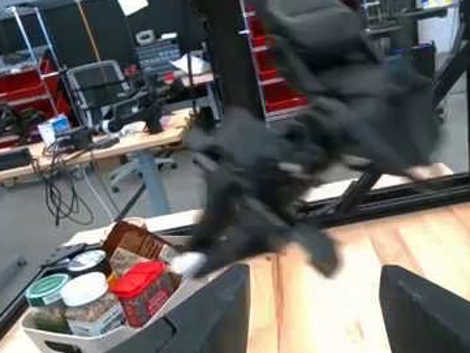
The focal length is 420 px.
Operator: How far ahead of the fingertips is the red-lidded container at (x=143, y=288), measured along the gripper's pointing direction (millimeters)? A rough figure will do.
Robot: 315
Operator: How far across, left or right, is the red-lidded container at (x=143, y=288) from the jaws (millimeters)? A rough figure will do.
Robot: 162 to the left
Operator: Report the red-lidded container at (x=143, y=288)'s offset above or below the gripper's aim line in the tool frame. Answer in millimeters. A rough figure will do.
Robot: 183 down
